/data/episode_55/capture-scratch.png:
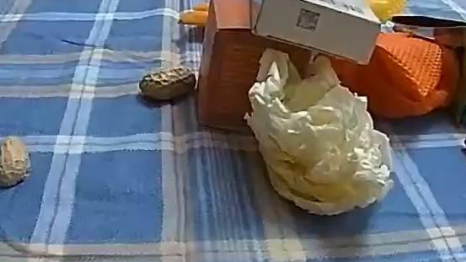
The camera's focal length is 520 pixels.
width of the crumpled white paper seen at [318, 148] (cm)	4.7
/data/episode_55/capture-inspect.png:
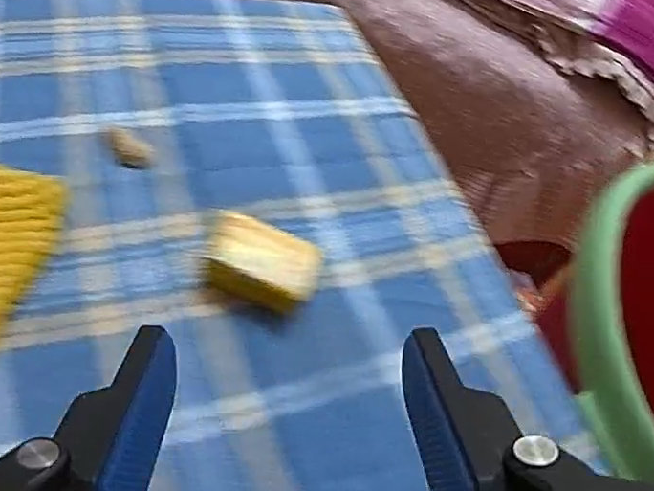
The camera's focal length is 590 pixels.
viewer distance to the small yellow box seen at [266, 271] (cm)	22.2
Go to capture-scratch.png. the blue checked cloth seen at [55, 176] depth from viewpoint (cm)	21.1
